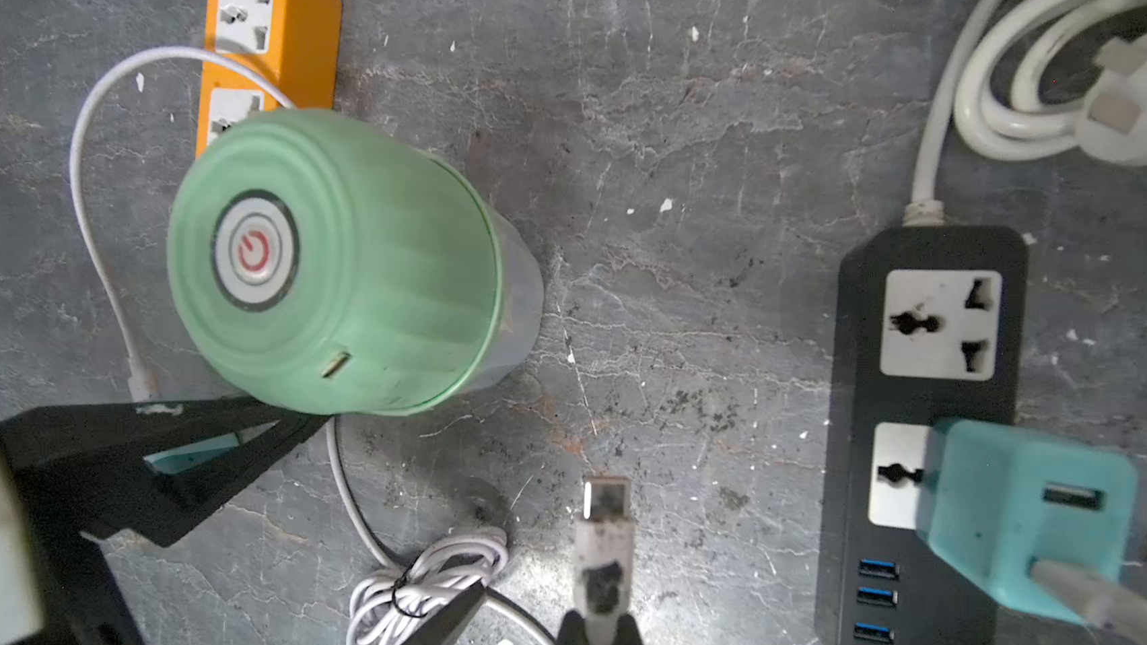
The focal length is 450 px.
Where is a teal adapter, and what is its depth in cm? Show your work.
Position in the image: (1028, 496)
Endpoints: (1003, 605), (1040, 433)
Size in pixels = sqrt((1040 - 1003)**2 + (605 - 433)**2) = 176 px
True size ~ 4.1 cm
Distance from the camera = focal length * true size / size in pixels = 450 * 4.1 / 176 = 10.5 cm
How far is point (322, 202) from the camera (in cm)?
11.4
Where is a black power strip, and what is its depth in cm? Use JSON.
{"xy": [929, 285], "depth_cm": 15.2}
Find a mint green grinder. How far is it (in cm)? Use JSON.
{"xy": [355, 283], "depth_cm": 11.4}
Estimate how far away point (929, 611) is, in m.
0.156
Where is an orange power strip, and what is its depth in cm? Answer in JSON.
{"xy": [274, 11], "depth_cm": 21.1}
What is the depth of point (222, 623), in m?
0.270
